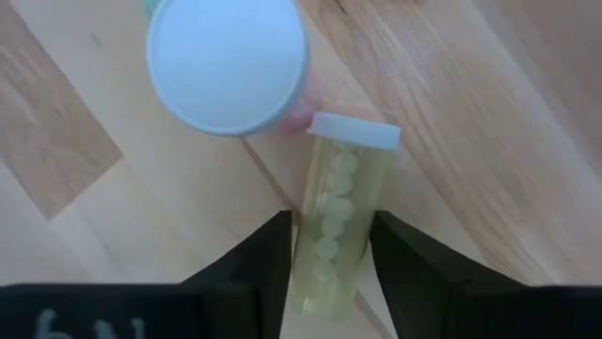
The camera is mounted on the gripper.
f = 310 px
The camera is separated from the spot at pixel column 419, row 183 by 10.0 cm.
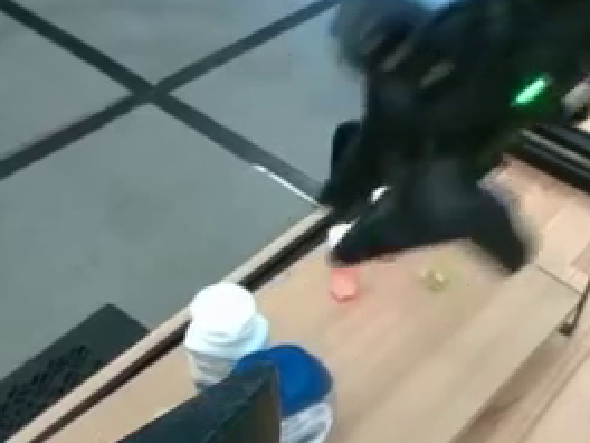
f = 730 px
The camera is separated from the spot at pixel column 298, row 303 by 57.6 cm.
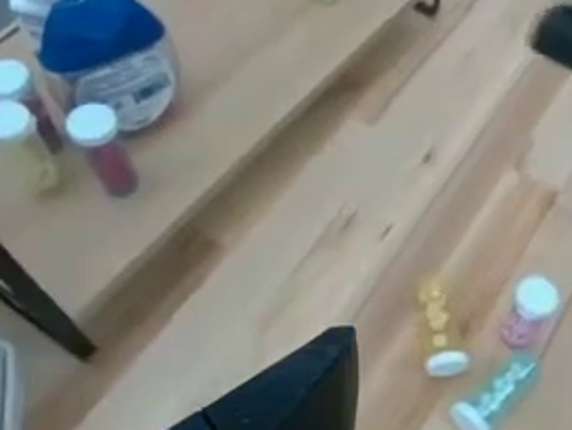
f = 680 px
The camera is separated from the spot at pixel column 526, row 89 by 55.9 cm.
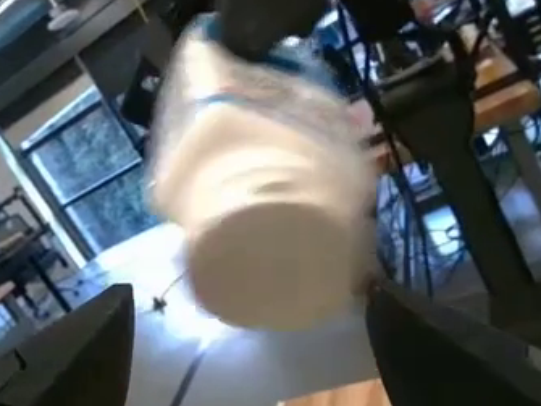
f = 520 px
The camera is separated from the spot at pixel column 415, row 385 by 8.8 cm.
